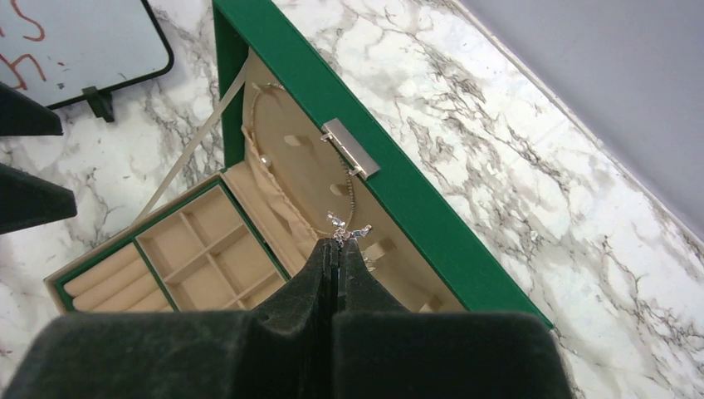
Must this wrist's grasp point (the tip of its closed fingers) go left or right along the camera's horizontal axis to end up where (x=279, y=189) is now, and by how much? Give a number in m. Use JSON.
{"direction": "left", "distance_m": 0.052}

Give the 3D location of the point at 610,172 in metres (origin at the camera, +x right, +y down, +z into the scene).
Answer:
(0.305, -0.035, 0.423)

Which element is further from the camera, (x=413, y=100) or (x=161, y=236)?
(x=413, y=100)

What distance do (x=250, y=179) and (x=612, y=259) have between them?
39.1 cm

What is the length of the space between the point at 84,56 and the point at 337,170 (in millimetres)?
331

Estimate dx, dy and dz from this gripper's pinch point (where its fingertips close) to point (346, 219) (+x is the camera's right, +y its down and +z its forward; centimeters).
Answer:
(0.0, -0.7, 8.4)

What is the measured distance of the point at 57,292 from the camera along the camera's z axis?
289mm

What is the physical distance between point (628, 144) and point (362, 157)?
41.5 centimetres

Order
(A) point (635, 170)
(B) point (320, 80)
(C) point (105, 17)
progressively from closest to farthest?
(B) point (320, 80), (C) point (105, 17), (A) point (635, 170)

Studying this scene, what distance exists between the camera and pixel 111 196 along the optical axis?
37.5 cm

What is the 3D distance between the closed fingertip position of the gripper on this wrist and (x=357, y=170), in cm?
3.5

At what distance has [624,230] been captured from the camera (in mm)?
402

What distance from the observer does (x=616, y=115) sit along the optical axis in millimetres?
412

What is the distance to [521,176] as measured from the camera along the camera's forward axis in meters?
0.414

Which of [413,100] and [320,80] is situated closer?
[320,80]

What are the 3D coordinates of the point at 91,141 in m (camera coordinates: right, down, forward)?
(-0.289, -0.066, 0.392)

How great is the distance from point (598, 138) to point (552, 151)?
0.218 feet

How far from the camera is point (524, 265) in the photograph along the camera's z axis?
0.381m

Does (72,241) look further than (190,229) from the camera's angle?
Yes

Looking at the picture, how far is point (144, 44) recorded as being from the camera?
0.376 metres

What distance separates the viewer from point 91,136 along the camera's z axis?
39.4cm

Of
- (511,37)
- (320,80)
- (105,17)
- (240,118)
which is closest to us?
(320,80)

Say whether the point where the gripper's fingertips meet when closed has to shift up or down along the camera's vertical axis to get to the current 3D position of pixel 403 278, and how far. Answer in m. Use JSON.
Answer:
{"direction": "down", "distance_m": 0.027}

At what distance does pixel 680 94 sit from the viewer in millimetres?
351

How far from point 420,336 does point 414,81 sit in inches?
17.61

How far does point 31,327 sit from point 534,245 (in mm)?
504

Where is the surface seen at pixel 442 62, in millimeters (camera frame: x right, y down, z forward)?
(113, -176, 456)
